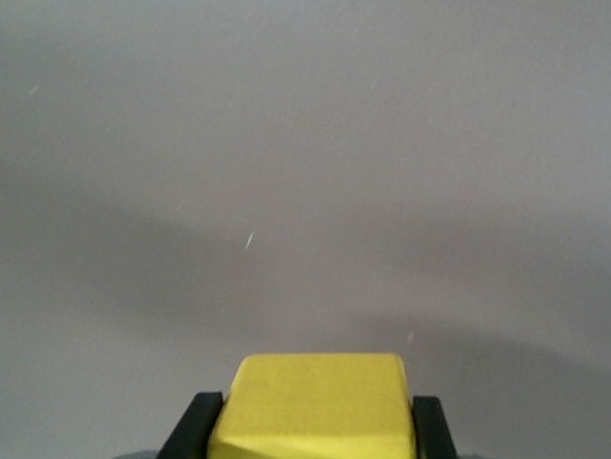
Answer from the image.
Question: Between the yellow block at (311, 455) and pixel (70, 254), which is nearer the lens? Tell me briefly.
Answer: The yellow block at (311, 455) is closest.

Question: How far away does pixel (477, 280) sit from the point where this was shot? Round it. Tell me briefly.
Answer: 0.28 m.

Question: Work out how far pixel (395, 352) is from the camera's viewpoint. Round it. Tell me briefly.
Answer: It's roughly 0.30 m from the lens.

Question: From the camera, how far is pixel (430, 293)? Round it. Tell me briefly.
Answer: 0.29 m, roughly.

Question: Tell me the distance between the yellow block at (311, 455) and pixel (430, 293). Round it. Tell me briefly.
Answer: I get 0.17 m.

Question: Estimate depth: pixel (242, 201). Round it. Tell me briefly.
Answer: The camera is 0.29 m from pixel (242, 201).

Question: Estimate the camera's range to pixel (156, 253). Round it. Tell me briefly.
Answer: Roughly 0.31 m from the viewpoint.

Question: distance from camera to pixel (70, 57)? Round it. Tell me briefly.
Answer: The depth is 0.29 m.

